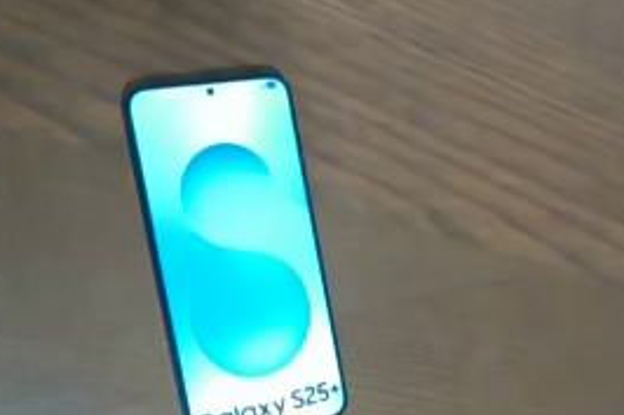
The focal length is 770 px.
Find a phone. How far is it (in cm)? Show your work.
Position in the image: (212, 120)
Edges: (156, 270), (315, 238)
Size in the image = √((315 - 156)² + (270 - 238)²) = 162 px
Actual size ≈ 7.2 cm
Distance = focal length × actual size / size in the image = 770 × 7.2 / 162 = 34.2 cm
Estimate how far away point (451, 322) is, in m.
0.39
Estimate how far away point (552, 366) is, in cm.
41.4
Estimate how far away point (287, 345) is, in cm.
33.9
